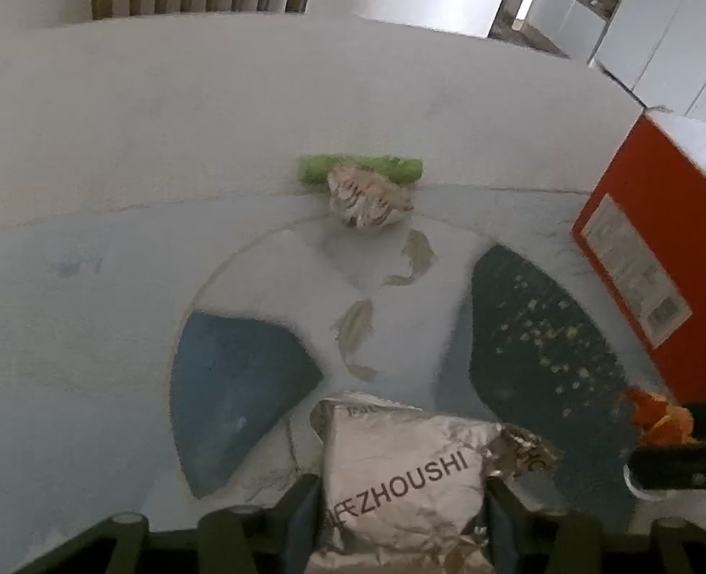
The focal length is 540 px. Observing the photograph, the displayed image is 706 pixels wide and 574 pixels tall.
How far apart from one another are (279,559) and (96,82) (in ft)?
1.337

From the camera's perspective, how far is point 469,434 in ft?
0.428

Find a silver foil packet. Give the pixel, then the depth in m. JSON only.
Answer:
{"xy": [401, 482], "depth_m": 0.122}

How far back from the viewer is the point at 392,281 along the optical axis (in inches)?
10.71

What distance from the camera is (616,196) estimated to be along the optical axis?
0.292 m

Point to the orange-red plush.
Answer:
(657, 421)

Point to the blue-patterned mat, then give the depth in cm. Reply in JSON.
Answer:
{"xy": [55, 316], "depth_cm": 23.1}

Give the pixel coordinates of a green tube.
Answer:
(394, 168)

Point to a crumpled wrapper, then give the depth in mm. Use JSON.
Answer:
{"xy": [369, 196], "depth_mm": 278}

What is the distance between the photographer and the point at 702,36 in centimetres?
141.8

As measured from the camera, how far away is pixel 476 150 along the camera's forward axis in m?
0.388

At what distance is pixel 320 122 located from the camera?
14.40 inches

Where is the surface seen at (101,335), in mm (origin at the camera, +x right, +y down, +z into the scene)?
(-116, 19, 228)

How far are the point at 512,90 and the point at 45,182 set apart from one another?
410mm

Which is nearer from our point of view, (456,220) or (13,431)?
(13,431)

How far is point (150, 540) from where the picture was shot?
86 millimetres

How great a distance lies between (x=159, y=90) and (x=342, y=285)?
231 mm

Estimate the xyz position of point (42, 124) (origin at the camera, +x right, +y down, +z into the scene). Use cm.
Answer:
(-22.8, -12.3, 33.2)

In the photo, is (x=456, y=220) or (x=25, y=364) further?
(x=456, y=220)

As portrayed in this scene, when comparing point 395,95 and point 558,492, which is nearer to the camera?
point 558,492

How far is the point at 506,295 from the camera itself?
0.282m
